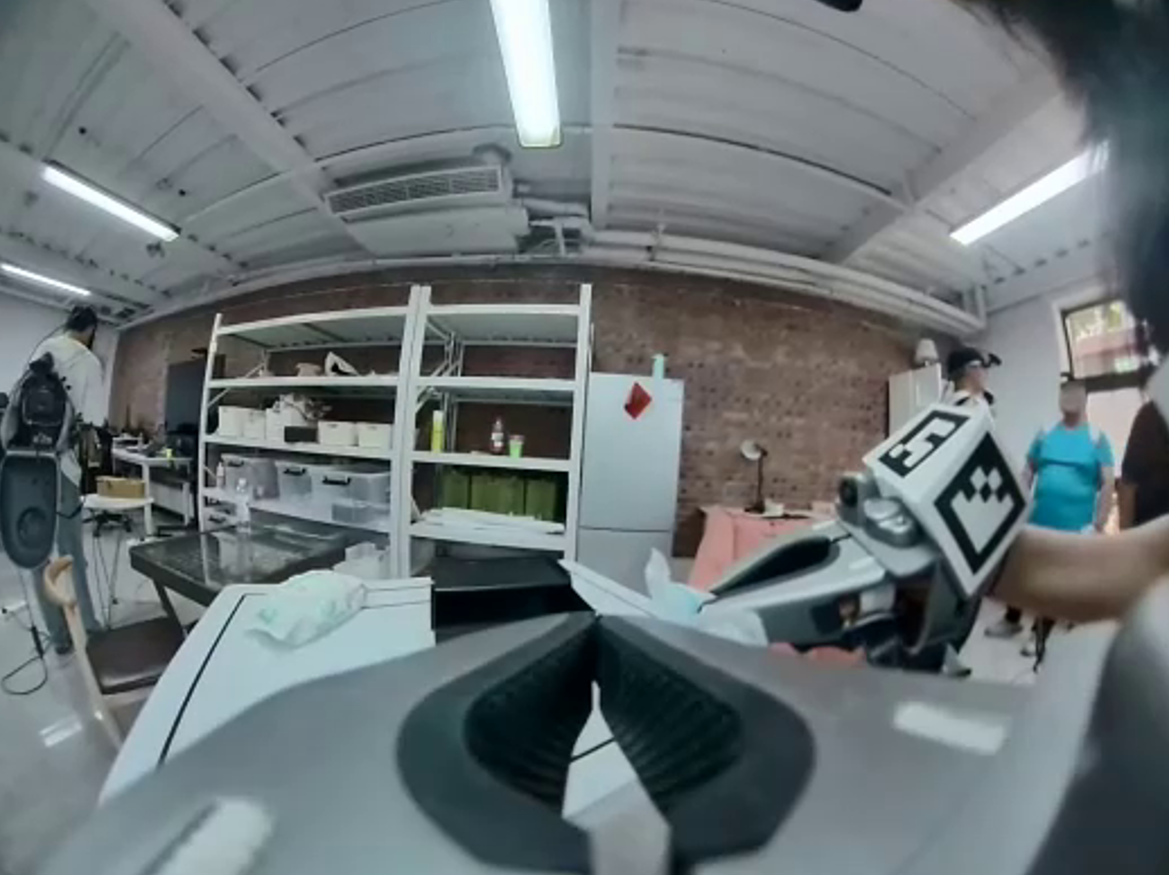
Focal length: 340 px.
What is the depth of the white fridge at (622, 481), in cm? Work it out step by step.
Real size ≈ 52.7 cm
Edge pixels: (582, 478), (677, 486)
Size in pixels = √((677 − 582)² + (486 − 478)²) = 95 px
Distance = focal length × real size / size in pixels = 340 × 52.7 / 95 = 188.6 cm
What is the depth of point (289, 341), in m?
2.36
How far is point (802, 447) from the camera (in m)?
2.47
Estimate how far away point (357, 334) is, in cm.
228.1
